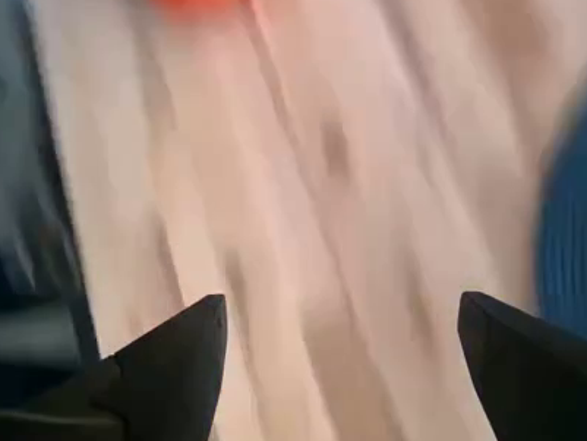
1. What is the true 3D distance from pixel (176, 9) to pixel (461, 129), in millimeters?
272 millimeters
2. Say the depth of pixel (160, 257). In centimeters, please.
38.5 centimeters
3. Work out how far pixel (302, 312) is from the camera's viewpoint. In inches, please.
12.8 inches
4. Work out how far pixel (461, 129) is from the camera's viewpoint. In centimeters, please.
29.7 centimeters
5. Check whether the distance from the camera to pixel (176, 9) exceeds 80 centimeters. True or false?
false
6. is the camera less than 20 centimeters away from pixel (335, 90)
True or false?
false
